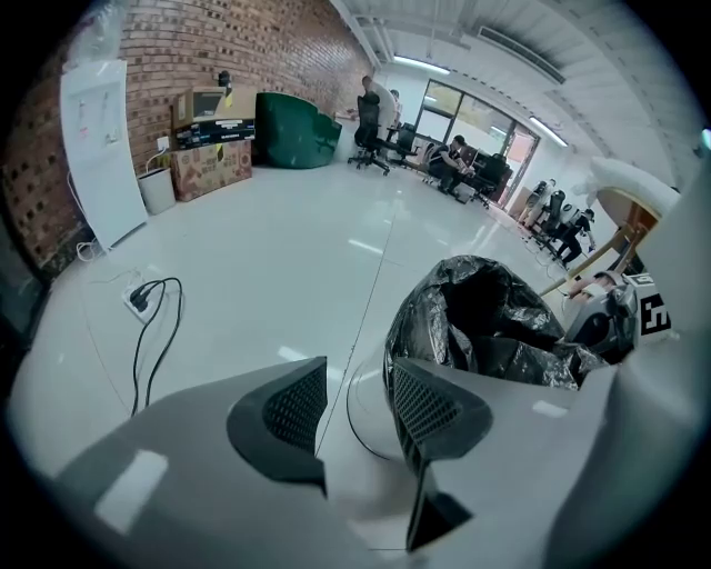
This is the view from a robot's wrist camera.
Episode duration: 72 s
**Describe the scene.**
A fisheye view shows a bright indoor workspace with a glossy pale floor and a brick wall, with gripper jaws in the foreground near a lined bin. Cardboard boxes and a green object stand along the wall. People and office chairs are in the background near large windows.

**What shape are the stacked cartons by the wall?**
Rectangular boxes

**Along the viewing direction, how far away is the spot at pixel (x=348, y=236)?**
73.5cm

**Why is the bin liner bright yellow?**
The bin liner isn't yellow; it's black.

**Which is further into the scene, the white wastebasket seen at (x=372, y=420) or the spot at pixel (x=393, y=170)?**
The spot at pixel (x=393, y=170)

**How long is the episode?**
The episode lasts 72 seconds.

**Any idea how far the spot at pixel (x=269, y=136) is from the spot at pixel (x=348, y=236)?**
140.0cm

**In three-dimensional space, how far apart are the white wastebasket seen at (x=372, y=420) and the spot at pixel (x=416, y=247)?**
74.1cm

